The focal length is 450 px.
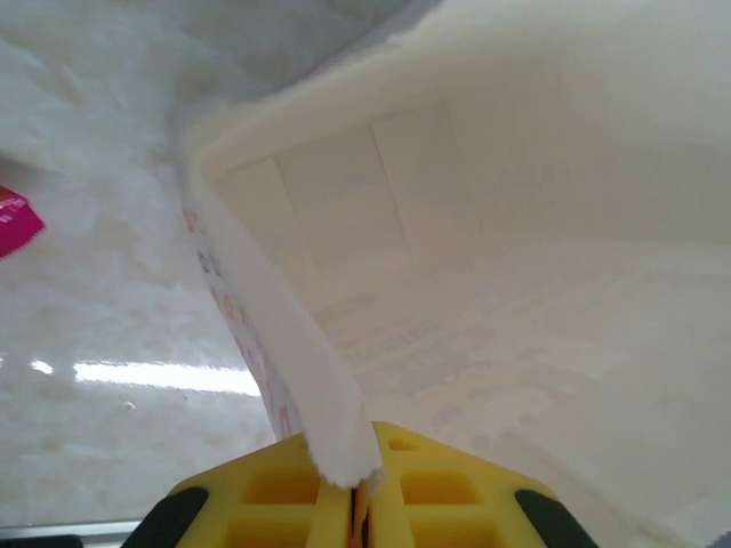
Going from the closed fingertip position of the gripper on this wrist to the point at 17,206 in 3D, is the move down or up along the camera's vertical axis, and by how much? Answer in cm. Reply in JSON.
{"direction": "up", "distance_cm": 7.2}

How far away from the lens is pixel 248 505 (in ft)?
0.200

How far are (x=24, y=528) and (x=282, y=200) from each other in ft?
0.930

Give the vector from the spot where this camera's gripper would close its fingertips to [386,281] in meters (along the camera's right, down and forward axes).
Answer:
(0.021, -0.031, 0.255)

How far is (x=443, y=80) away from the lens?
334 millimetres

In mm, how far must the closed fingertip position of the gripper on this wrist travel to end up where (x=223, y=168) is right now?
252

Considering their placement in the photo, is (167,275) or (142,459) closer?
(167,275)

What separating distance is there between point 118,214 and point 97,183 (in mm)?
21

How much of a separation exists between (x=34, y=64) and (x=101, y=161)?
0.194 ft

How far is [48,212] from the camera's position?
0.268m

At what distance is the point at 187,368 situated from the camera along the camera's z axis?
0.321 metres

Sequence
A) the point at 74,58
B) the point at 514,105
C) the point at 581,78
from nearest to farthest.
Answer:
the point at 74,58, the point at 581,78, the point at 514,105

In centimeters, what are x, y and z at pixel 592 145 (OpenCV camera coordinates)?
(16.5, -9.3, 31.3)

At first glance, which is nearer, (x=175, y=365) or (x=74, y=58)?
(x=74, y=58)

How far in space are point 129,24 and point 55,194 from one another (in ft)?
0.362

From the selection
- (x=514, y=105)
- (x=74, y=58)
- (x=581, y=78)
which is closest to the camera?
(x=74, y=58)

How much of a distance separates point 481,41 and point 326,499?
0.339m

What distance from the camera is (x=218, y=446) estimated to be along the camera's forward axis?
34.3 cm

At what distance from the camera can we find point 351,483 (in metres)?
0.067

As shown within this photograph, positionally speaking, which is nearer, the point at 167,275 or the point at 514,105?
the point at 167,275

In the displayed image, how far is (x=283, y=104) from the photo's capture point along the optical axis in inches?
12.07

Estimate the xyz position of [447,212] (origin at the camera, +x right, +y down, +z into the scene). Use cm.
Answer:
(7.1, -5.2, 35.8)

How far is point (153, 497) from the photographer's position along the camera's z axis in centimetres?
33.1

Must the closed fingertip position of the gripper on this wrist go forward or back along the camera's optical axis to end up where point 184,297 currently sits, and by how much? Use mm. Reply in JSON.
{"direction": "forward", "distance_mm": 215}

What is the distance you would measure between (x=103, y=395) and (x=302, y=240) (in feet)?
0.566

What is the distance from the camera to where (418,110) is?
13.44 inches

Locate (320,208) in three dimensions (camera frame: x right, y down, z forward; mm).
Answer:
(-28, -51, 331)
